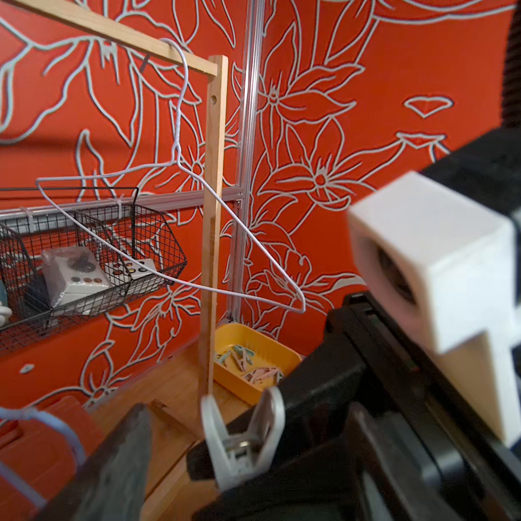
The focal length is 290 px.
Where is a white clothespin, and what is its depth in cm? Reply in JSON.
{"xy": [242, 453], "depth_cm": 10.8}
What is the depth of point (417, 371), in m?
0.115
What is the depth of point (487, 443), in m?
0.093
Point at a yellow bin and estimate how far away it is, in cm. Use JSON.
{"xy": [275, 355], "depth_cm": 76.4}
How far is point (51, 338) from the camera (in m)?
0.540
